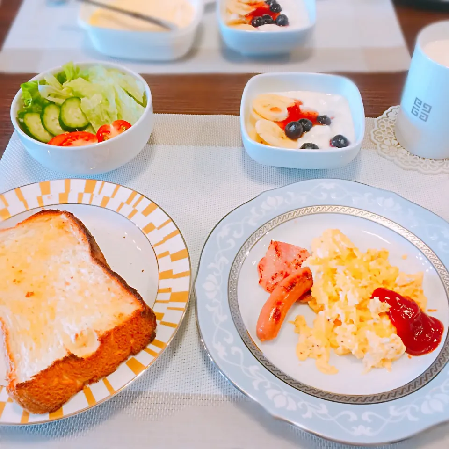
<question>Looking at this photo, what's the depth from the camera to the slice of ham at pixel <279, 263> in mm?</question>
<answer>Approximately 508 millimetres</answer>
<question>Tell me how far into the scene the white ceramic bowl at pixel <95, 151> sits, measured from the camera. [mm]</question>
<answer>Approximately 551 millimetres</answer>
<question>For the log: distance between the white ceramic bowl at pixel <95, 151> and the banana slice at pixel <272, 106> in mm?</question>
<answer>Approximately 167 millimetres</answer>
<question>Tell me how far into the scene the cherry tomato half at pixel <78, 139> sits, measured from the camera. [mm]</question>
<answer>Approximately 573 millimetres</answer>
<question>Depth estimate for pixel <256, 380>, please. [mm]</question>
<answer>Approximately 448 millimetres</answer>
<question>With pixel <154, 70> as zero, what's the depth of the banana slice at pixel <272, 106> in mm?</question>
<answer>Approximately -107 millimetres</answer>
